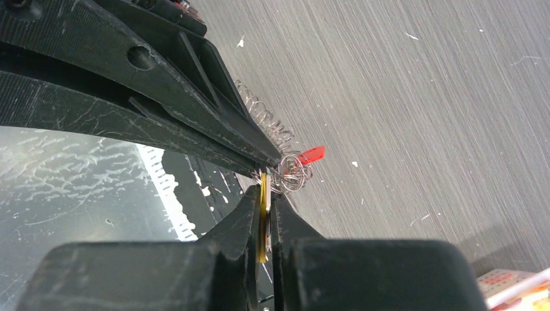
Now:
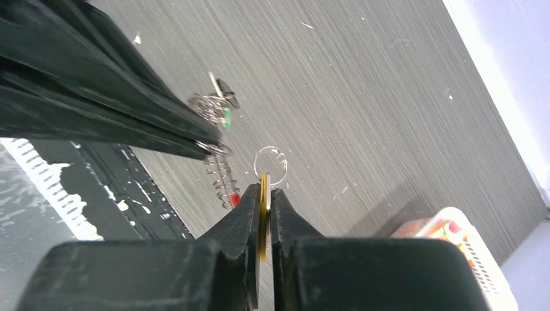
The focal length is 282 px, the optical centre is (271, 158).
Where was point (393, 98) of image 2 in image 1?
[504, 125]
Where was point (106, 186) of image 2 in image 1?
[195, 172]
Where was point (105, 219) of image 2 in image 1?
[190, 201]
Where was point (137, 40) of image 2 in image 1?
[240, 43]
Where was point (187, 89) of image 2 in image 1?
[278, 92]
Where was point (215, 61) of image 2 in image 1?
[308, 67]
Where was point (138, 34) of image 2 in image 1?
[242, 38]
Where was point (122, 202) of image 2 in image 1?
[206, 188]
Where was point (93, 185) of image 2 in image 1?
[186, 170]
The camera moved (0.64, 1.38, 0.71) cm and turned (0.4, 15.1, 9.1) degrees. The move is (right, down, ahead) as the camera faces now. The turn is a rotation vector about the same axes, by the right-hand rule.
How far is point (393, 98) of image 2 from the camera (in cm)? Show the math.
Match in image 1: (504, 125)
Lens distortion: small
With the camera's turn undone = (504, 125) rotated by (-0.4, -15.1, -9.1) degrees = (393, 106)
Disparity in y = 106 - 98 = 8 px, too small to triangulate
Depth by eye ~ 56.5 cm
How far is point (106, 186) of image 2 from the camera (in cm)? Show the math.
Match in image 1: (195, 172)
Lens distortion: small
With the camera's turn undone = (195, 172) rotated by (-0.4, -15.1, -9.1) degrees = (111, 195)
Disparity in y = 195 - 186 = 9 px, too small to triangulate
Depth by eye ~ 41.2 cm
